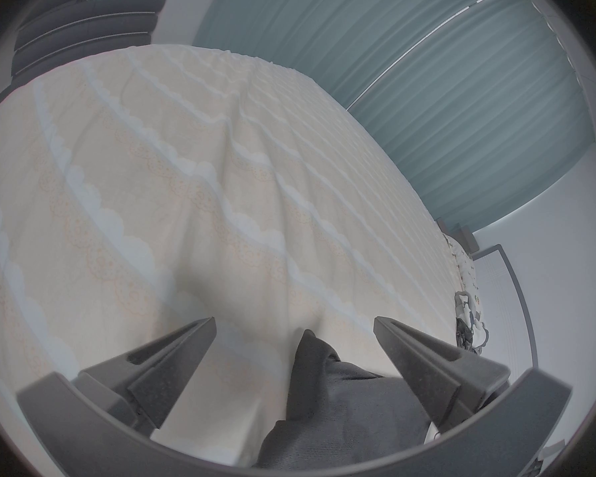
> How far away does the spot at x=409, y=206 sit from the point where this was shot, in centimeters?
Maybe 61.4 centimeters.
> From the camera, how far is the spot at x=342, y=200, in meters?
Close to 0.256 meters.
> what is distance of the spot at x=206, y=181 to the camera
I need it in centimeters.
It's about 11.8 centimeters away.
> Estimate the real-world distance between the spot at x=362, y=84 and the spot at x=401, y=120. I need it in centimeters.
Around 39.2 centimeters, point to point.
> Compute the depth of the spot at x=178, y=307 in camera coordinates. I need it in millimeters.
Close to 80 millimeters.
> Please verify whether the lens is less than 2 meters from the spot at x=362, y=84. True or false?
True.
